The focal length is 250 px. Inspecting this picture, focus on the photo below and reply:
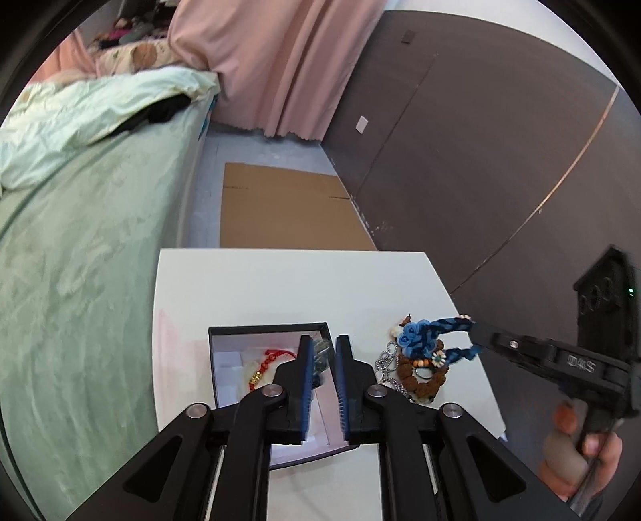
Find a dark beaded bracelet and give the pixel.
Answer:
(321, 351)

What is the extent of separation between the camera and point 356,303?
1.047 feet

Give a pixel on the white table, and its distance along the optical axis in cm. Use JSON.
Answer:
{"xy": [289, 281], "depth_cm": 30.2}

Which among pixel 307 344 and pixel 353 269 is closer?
pixel 307 344

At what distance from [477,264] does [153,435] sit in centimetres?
83.5

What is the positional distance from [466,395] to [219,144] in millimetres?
1593

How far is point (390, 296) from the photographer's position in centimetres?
34.8

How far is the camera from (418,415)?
69 mm

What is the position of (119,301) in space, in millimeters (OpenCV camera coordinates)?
(-223, 25, 203)

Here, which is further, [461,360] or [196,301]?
[461,360]

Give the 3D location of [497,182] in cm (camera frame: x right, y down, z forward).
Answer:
(53.0, -29.2, 56.2)

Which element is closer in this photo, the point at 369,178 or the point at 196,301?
the point at 196,301

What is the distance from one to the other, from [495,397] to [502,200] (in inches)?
23.54

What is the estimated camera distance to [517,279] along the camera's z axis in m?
0.530

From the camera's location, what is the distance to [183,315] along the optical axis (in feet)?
0.744

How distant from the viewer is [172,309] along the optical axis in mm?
224

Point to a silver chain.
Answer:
[386,362]

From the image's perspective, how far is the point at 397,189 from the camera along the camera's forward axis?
982 mm

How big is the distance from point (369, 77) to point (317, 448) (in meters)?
1.604

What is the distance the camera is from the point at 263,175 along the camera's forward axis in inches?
46.65

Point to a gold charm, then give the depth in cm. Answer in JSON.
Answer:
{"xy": [256, 377], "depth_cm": 21.2}
